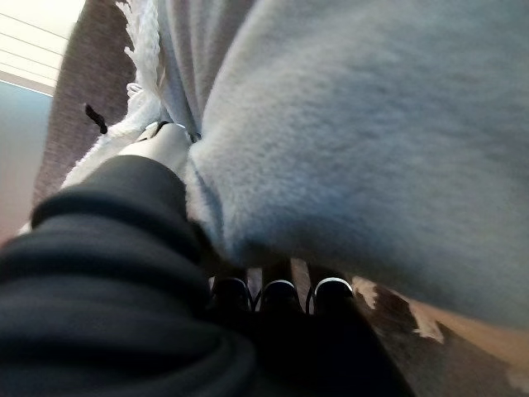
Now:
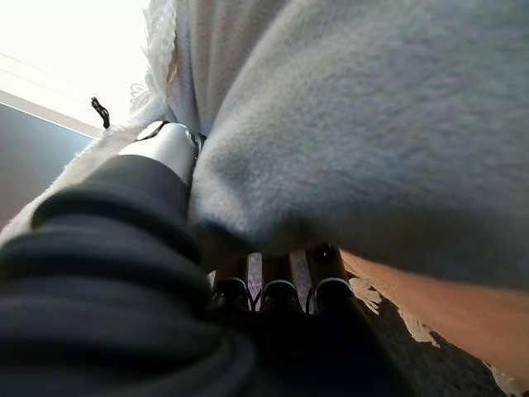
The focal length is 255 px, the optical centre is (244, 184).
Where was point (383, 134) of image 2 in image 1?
moved
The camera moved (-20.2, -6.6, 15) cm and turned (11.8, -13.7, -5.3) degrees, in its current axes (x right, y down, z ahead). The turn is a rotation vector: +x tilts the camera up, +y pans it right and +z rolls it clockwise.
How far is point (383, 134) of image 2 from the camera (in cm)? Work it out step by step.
In image 1: it moved, so can't triangulate
Depth ≈ 4.7 cm
